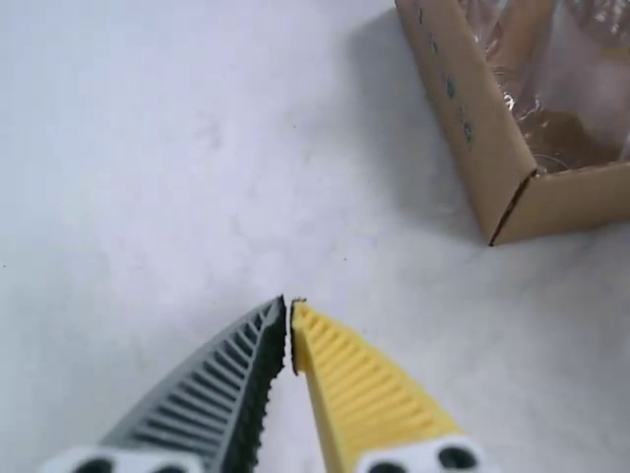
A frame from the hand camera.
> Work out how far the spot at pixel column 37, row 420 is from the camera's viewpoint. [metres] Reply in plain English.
The spot at pixel column 37, row 420 has a depth from the camera of 0.190 m.
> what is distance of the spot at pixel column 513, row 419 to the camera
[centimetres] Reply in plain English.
The estimated depth of the spot at pixel column 513, row 419 from the camera is 15.8 cm.
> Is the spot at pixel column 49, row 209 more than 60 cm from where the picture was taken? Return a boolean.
False
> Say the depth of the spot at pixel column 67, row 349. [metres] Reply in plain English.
The distance between the lens and the spot at pixel column 67, row 349 is 0.203 m.
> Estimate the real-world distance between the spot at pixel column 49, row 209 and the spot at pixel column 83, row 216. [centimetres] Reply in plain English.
The real-world distance between the spot at pixel column 49, row 209 and the spot at pixel column 83, row 216 is approximately 2.3 cm.
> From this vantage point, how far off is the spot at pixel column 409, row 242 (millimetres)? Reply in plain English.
The range from the camera to the spot at pixel column 409, row 242 is 196 mm.
